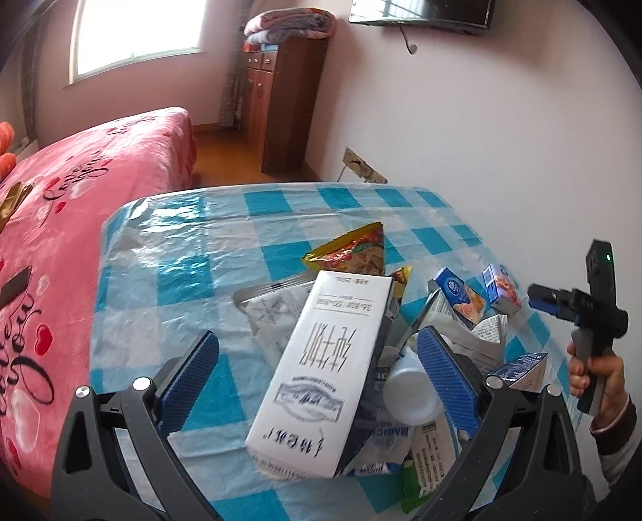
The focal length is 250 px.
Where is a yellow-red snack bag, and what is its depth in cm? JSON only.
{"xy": [353, 252], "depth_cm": 21.0}
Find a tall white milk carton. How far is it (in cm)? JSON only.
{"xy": [321, 377], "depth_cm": 12.2}
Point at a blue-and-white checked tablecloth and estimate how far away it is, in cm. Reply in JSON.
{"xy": [200, 249], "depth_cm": 23.9}
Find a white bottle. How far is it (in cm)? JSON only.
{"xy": [409, 393], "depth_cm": 11.3}
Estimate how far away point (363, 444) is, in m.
0.10
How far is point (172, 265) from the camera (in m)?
0.21
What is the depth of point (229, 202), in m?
0.30
